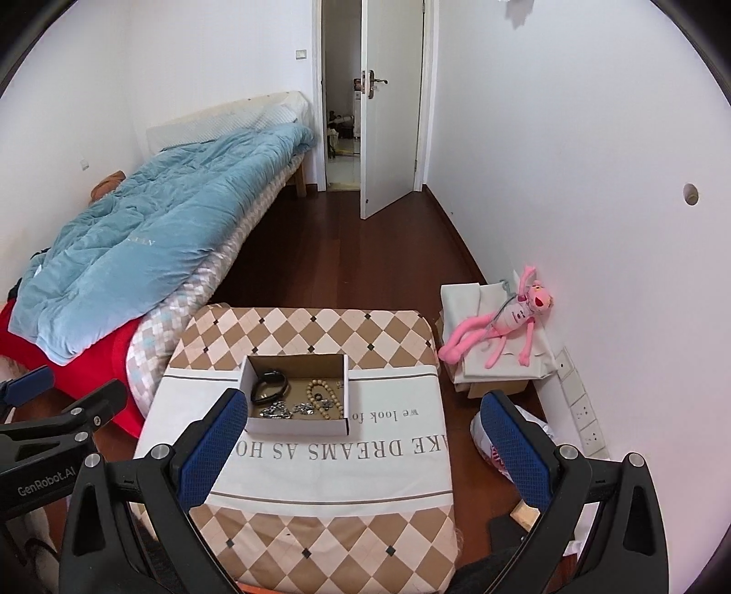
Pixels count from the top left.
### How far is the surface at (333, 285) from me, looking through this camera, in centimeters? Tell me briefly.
The distance between the lens and the surface at (333, 285) is 144.4 cm.

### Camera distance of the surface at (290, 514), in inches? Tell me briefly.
In camera coordinates, the surface at (290, 514) has a depth of 13.3 in.

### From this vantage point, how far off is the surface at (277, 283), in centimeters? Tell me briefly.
Measured from the camera, the surface at (277, 283) is 145.7 cm away.

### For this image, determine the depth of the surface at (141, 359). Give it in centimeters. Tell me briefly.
The depth of the surface at (141, 359) is 50.2 cm.

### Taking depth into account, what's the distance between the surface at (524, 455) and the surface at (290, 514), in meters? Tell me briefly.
The real-world distance between the surface at (524, 455) and the surface at (290, 514) is approximately 0.408 m.

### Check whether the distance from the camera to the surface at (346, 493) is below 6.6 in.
No

